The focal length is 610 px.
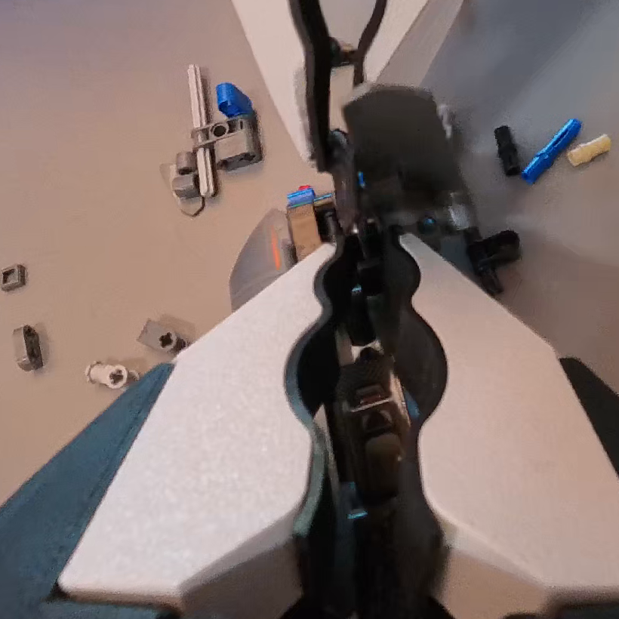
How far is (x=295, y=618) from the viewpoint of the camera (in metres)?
0.16

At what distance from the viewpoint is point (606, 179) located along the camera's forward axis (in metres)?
0.17

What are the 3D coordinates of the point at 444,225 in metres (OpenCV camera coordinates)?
(0.035, -0.021, 0.149)

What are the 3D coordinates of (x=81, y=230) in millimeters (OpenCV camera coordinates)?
(-80, -29, 228)

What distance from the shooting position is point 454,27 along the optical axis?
20.7cm

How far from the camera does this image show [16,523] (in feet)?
0.24

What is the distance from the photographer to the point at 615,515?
0.07 m

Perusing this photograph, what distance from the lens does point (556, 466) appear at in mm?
74

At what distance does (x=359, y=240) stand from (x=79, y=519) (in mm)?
82

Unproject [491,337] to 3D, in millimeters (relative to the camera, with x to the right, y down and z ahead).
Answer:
(30, 4, 96)

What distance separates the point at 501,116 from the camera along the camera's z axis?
19.2 centimetres

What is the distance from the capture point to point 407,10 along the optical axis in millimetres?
112

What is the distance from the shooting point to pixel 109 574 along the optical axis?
6.7cm
